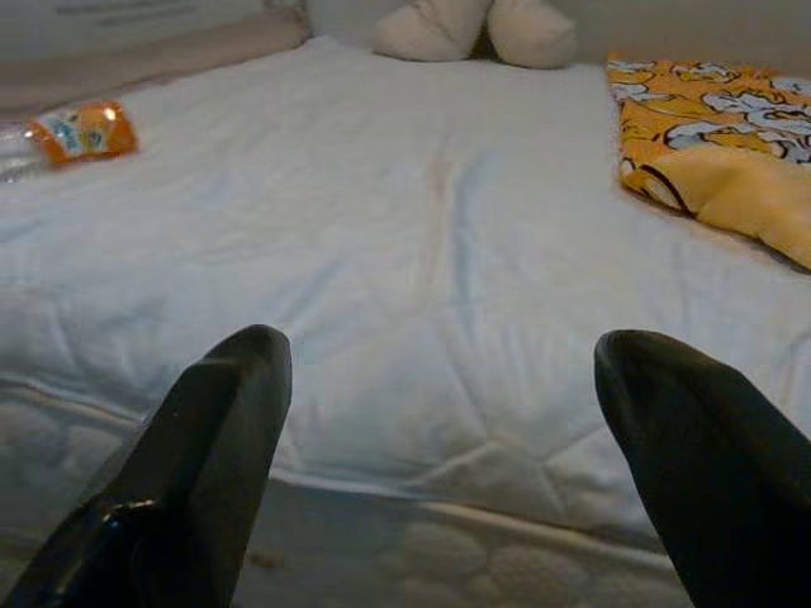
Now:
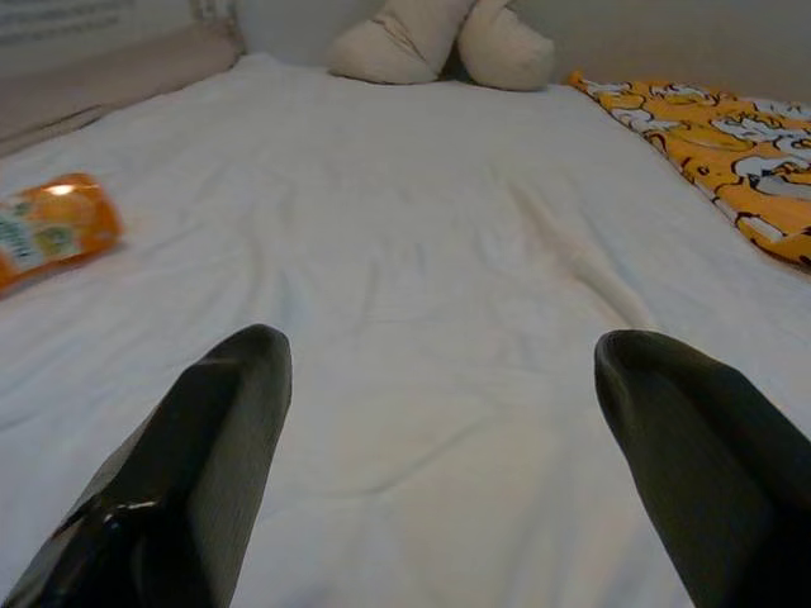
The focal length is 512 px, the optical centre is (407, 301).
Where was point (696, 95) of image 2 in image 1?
[716, 73]
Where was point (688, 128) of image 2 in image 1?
[668, 100]
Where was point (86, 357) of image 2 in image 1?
[89, 201]
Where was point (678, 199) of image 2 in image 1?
[589, 150]
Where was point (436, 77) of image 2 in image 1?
[465, 56]
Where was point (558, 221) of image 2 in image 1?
[462, 157]
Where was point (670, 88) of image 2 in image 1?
[697, 66]
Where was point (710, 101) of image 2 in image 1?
[726, 79]
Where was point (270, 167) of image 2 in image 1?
[268, 115]
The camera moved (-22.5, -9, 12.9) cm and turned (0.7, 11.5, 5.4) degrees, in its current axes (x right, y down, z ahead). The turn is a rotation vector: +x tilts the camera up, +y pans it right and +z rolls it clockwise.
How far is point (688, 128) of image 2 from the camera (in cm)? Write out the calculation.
Same point in image 1: (668, 100)
Lens distortion: small
Corrected for the turn = (668, 100) rotated by (-0.7, -11.5, -5.4) degrees = (531, 104)
Disparity in x = 531 - 688 = -157 px
Pixels from centre = 531 - 407 = 124 px
Depth = (focal length * move right - pixels from centre * move ahead) / disparity = (512 * (-22.5) - 124 * 12.9) / (-157) = (-11520 - 1599.6) / (-157) = -13119.6 / (-157) = 83.6 cm
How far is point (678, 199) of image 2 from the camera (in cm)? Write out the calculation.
Same point in image 1: (589, 150)
Lens distortion: small
Corrected for the turn = (589, 150) rotated by (-0.7, -11.5, -5.4) degrees = (466, 153)
Disparity in x = 466 - 678 = -212 px
Pixels from centre = 466 - 407 = 59 px
Depth = (focal length * move right - pixels from centre * move ahead) / disparity = (512 * (-22.5) - 59 * 12.9) / (-212) = (-11520 - 761.1) / (-212) = -12281.1 / (-212) = 57.9 cm
